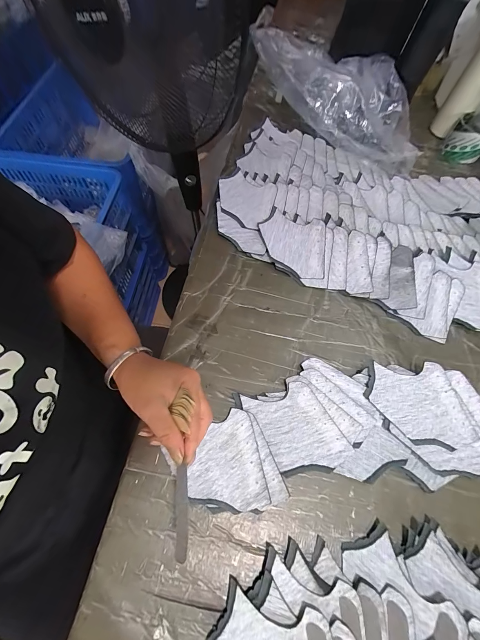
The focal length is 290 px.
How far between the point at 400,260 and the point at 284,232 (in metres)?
0.186

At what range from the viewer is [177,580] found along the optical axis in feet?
0.911

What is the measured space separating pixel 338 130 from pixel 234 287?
0.364m

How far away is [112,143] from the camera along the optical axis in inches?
48.48

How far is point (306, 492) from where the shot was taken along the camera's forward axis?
32.0 centimetres

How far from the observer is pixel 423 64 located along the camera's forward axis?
579mm

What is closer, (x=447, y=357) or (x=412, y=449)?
(x=412, y=449)

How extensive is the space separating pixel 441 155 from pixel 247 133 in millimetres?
428

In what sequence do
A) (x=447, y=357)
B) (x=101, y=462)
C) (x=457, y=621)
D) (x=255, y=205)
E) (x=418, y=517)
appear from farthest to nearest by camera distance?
(x=255, y=205) > (x=447, y=357) > (x=101, y=462) > (x=418, y=517) > (x=457, y=621)

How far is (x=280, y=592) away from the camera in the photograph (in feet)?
0.894

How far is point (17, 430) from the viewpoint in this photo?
23.3 cm

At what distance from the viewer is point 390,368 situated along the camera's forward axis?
1.233 ft

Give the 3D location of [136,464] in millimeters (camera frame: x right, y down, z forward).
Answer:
(-116, 161, 318)

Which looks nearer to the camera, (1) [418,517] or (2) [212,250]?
(1) [418,517]

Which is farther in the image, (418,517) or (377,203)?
(377,203)

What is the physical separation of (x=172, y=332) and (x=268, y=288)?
15.8 cm

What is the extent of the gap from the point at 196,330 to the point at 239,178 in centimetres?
31.8

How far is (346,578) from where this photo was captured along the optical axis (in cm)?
28.2

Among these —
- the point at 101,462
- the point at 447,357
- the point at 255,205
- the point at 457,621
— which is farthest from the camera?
the point at 255,205

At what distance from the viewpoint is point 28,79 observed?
1301mm

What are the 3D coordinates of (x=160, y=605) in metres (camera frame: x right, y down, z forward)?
(-0.075, 0.268, 0.268)

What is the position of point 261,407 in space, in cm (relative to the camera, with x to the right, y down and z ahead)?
(2.6, 10.8, 35.3)

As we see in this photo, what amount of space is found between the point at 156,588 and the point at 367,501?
0.770 ft
